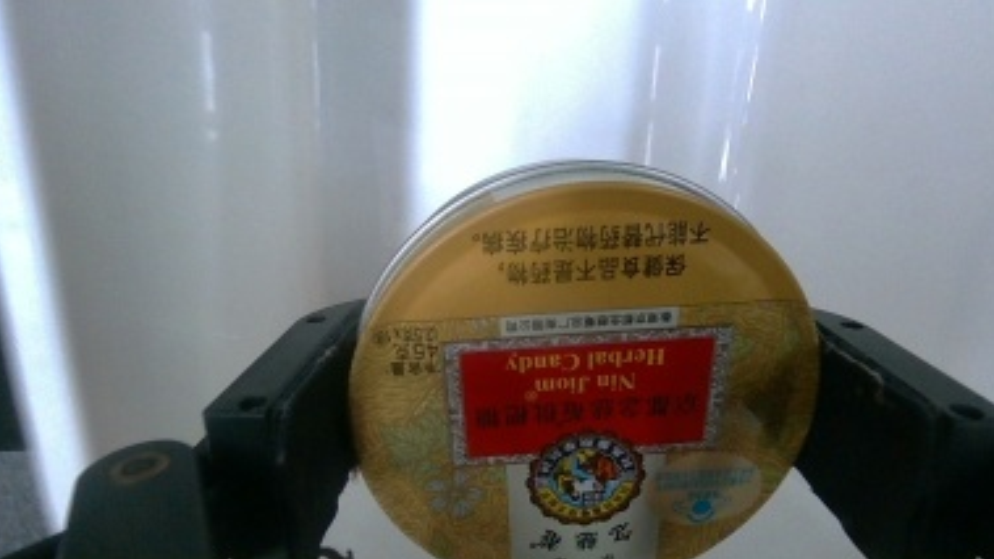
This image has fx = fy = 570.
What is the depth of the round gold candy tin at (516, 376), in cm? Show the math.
Real size ≈ 6.6 cm
Edge pixels: (352, 376), (814, 376)
Size in pixels = 814 − 352 = 462 px
Distance from the camera = focal length × real size ÷ size in pixels = 570 × 6.6 ÷ 462 = 8.1 cm
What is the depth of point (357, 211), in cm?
20.3
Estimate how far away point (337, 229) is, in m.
0.204
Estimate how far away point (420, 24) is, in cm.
18.6
